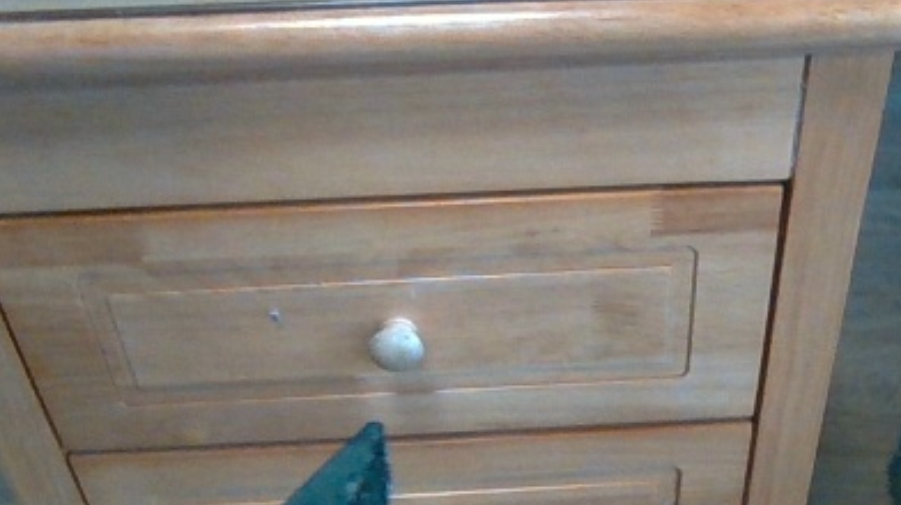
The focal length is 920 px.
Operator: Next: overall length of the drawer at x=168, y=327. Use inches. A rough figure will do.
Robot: 14 inches
